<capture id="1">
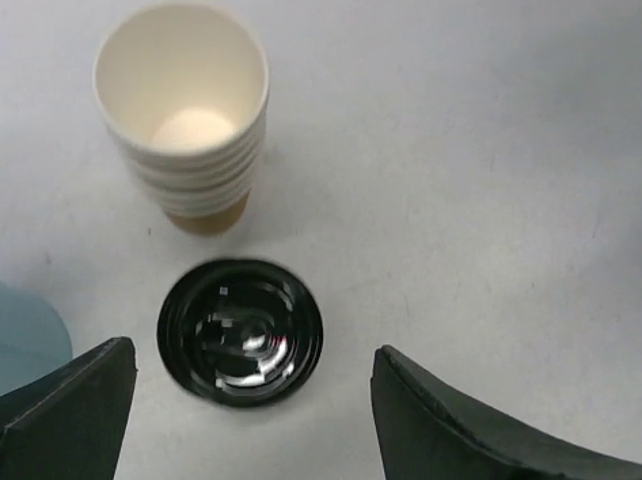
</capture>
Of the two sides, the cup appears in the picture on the left.
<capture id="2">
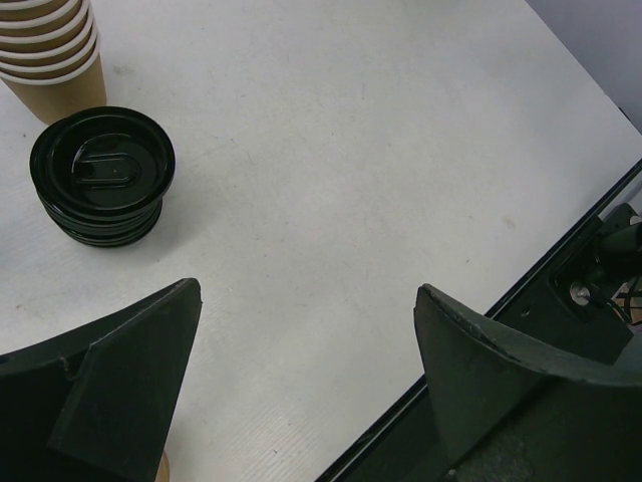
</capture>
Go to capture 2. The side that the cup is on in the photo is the left.
